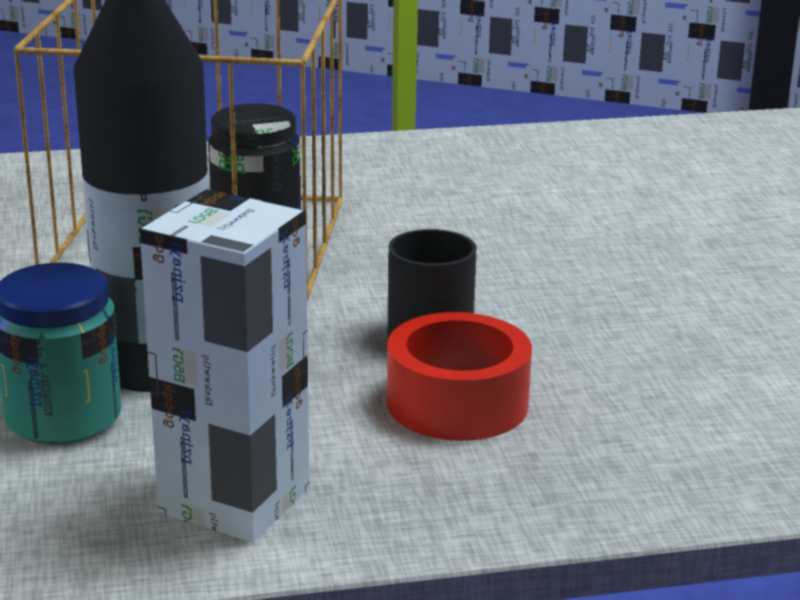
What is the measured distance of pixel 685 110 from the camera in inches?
168.77

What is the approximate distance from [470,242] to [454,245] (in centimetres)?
2.2

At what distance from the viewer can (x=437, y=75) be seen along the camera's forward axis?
447.3cm

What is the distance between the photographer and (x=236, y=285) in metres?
0.891

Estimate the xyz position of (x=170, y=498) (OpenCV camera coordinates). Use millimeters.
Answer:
(-145, 125, 985)

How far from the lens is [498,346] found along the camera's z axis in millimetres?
1133

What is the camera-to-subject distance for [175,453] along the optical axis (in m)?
0.967

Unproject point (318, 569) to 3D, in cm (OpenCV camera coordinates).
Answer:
(-4.9, 16.3, 94.5)

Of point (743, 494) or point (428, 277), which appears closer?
point (743, 494)

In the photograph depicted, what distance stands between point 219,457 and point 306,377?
3.04 inches

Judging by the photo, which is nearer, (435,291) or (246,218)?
(246,218)

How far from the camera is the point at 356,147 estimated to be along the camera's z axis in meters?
1.588

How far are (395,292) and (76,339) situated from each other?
258mm

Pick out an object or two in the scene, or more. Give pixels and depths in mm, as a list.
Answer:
- box (228, 360): 917 mm
- jar (58, 353): 1031 mm

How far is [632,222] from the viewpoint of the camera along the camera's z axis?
1.426m

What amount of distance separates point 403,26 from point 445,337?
1.386 m

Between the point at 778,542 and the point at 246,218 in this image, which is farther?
the point at 778,542

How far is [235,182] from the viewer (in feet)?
4.038
